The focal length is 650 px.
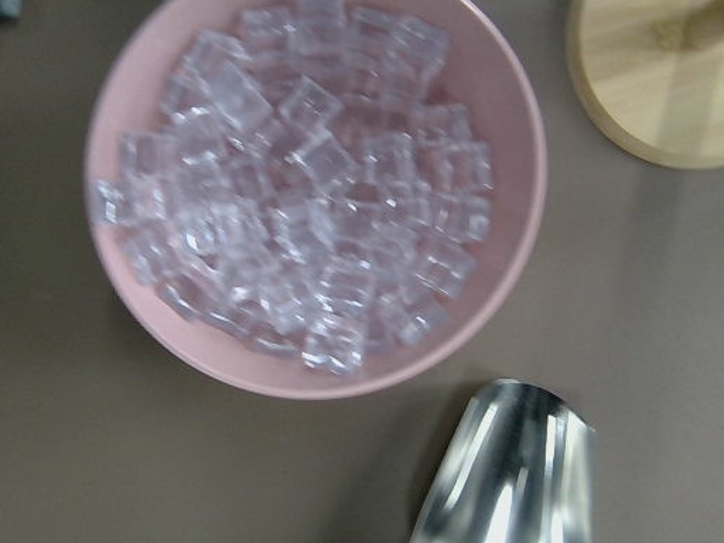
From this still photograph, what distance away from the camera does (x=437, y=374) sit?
38.5 centimetres

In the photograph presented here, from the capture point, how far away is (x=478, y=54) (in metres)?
0.313

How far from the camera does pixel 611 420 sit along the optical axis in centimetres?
38.5

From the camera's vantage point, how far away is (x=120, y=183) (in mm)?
302

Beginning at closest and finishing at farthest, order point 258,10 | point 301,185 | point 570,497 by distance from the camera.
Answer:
point 258,10 → point 301,185 → point 570,497

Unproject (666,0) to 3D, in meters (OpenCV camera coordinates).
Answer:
(0.173, -0.154, 0.376)

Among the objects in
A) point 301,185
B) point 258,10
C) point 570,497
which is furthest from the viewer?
point 570,497

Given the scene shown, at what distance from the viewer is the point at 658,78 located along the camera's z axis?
37.5cm

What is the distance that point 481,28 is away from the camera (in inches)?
11.88

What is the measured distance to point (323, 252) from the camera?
1.095ft

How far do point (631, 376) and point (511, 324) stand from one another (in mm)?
77

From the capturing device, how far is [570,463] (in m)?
0.368

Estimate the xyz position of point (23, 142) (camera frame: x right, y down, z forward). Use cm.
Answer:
(-19.9, -7.6, 38.1)

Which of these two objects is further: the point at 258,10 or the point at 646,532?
the point at 646,532

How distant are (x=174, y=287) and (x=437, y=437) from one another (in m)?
0.179

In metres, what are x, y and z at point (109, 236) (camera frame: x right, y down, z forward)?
(-0.111, -0.015, 0.287)

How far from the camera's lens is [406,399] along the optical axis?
38.5cm

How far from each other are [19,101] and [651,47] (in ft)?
1.200

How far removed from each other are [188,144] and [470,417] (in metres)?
0.215

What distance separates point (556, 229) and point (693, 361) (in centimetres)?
11.1

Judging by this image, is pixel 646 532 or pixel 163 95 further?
pixel 646 532

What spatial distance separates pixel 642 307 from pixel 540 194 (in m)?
0.115
